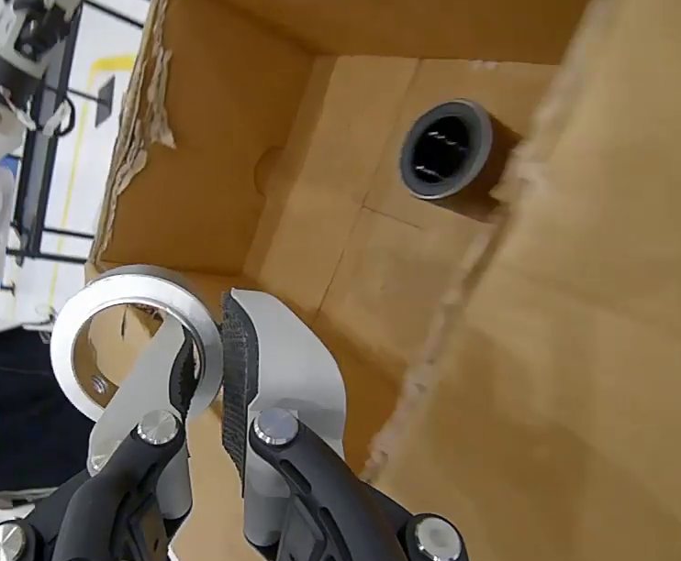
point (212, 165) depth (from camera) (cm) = 37.3
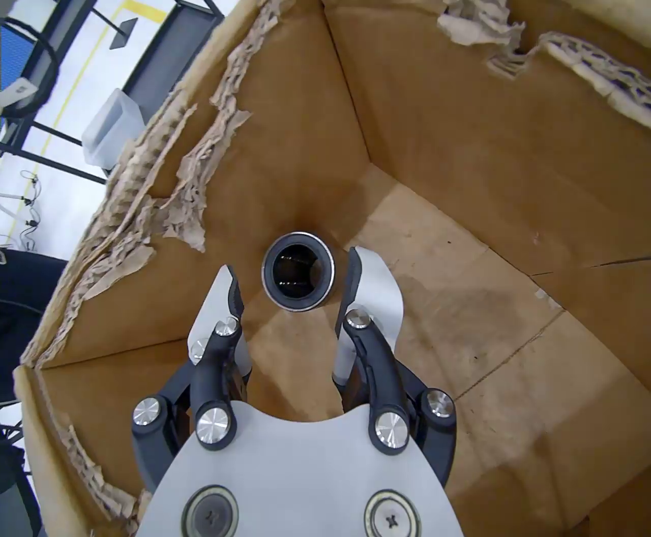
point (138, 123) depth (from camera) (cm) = 85.0
